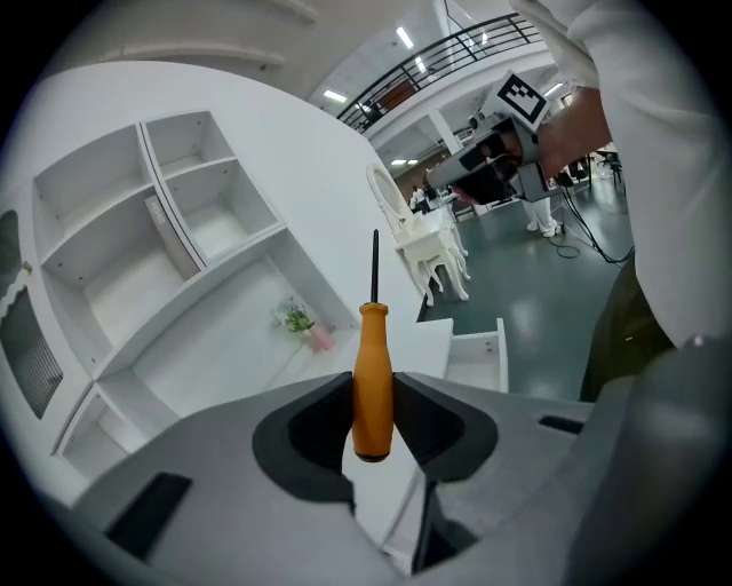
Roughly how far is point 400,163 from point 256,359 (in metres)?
6.23

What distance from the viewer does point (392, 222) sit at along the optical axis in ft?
5.25

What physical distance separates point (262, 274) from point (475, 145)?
2.530 ft

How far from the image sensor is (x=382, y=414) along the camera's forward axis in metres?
0.09

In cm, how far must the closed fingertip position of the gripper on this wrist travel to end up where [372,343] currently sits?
2.2

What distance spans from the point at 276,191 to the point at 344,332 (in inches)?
30.28

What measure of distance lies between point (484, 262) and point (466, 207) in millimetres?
2461

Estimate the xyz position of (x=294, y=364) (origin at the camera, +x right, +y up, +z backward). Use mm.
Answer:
(-314, -316, -670)

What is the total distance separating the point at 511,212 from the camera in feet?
8.32

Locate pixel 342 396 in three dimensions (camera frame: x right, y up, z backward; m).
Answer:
(-0.013, -0.056, -0.082)

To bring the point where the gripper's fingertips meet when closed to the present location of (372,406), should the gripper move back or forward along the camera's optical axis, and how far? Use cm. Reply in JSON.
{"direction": "back", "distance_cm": 2.2}

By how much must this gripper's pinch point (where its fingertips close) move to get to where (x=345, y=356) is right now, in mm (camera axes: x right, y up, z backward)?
(-92, -196, -513)

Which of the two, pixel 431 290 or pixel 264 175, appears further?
pixel 431 290

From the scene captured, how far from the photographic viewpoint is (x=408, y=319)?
143.7cm

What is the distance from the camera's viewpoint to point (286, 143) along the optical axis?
81.9 cm

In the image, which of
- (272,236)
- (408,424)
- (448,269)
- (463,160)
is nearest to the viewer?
(408,424)

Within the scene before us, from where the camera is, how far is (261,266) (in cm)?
65.9

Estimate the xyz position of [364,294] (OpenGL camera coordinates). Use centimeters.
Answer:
(-2.4, -2.6, -107.5)

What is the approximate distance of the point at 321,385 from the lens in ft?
0.25

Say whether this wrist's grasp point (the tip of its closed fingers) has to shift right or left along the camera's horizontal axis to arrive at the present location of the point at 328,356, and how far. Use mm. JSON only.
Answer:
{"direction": "left", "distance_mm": 171}

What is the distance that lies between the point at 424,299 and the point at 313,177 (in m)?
1.51

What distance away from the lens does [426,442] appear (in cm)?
6.5

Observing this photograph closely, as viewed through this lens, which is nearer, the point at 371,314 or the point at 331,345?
the point at 371,314

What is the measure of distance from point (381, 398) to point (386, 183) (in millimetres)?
2140

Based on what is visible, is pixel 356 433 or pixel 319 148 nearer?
pixel 356 433

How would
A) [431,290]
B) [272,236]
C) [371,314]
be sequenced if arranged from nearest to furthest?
1. [371,314]
2. [272,236]
3. [431,290]

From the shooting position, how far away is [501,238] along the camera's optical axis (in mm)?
2093
